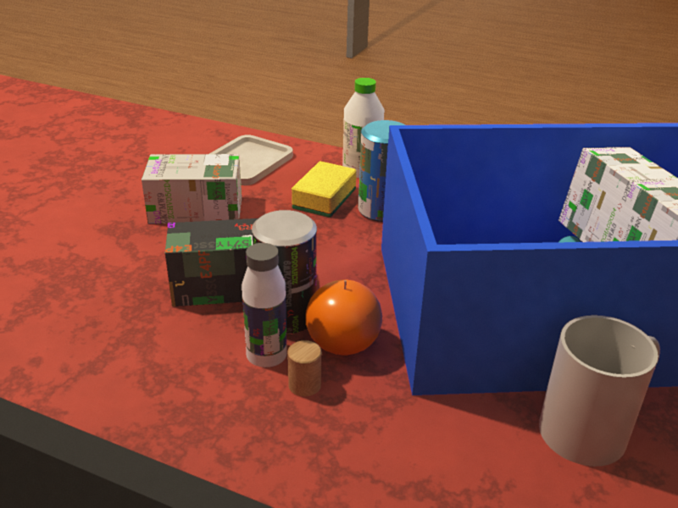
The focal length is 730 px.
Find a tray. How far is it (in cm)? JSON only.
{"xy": [256, 157], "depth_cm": 113.1}
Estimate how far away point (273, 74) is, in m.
3.300
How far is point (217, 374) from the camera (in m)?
0.732
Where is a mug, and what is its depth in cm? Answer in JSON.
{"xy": [591, 397], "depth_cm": 60.5}
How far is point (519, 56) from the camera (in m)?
3.588
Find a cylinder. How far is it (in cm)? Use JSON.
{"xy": [304, 368], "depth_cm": 68.8}
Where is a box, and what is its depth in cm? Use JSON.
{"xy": [191, 188], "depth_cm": 94.1}
